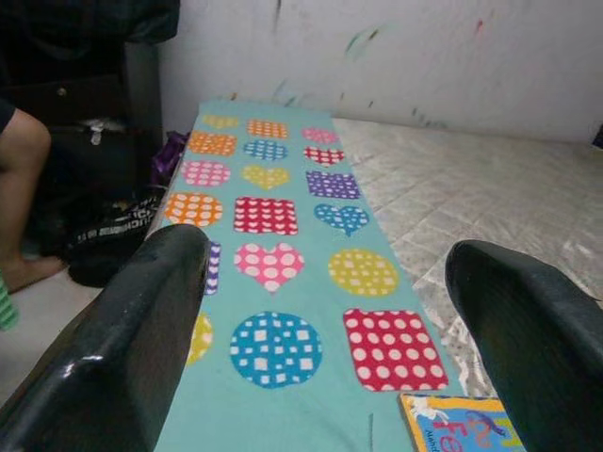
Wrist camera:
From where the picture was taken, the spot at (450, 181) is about 113.4 centimeters away.
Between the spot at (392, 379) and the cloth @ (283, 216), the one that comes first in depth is the spot at (392, 379).
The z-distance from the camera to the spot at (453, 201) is 101.7 centimeters.
